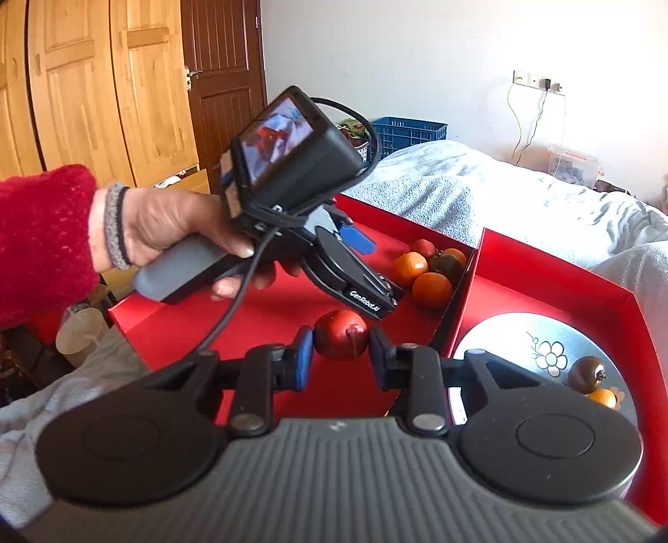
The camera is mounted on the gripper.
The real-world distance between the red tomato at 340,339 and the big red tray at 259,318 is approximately 18 centimetres.
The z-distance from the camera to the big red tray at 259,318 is 29 centimetres.
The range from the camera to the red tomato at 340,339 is 13 centimetres.
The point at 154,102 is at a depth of 113 centimetres.
